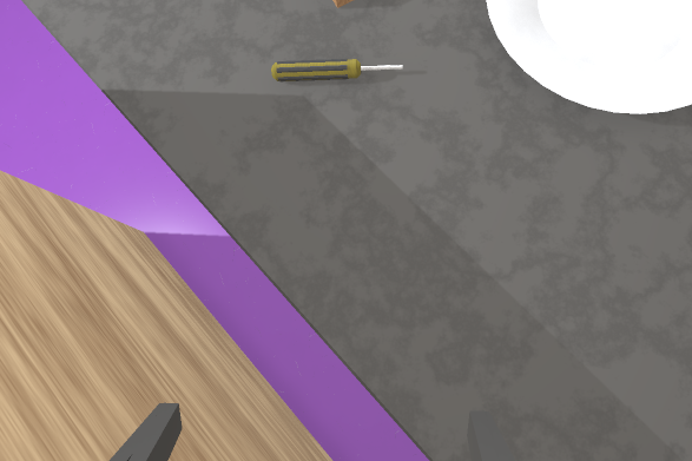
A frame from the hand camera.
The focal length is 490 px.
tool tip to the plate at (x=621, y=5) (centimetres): 41.1
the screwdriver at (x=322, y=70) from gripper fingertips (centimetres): 30.7
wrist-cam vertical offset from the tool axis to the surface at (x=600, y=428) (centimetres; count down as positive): +16.3
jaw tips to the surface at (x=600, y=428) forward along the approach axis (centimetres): 15.7
